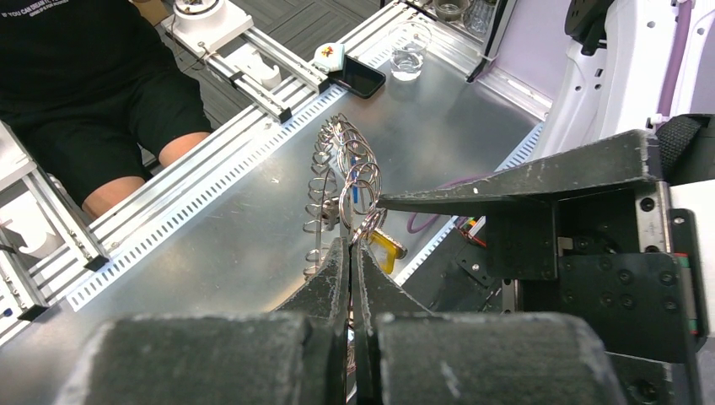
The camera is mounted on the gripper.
> Would the point at (28,23) be more than 30 centimeters from the camera in this shot? True or false?
True
> Measured from the camera, is the point at (61,125) farther than the point at (170,245)? True or false?
True
> what depth is the point at (467,141) at
Answer in centimetres. Answer in a sentence.
The range from the camera to the point at (467,141) is 70.7 centimeters.
